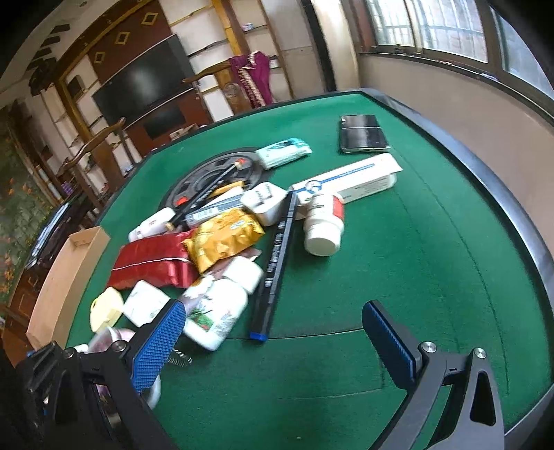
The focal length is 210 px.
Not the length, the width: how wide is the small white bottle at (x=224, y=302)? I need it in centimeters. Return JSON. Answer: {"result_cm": 3.2}
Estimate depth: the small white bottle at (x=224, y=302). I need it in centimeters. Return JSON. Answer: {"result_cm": 15.7}
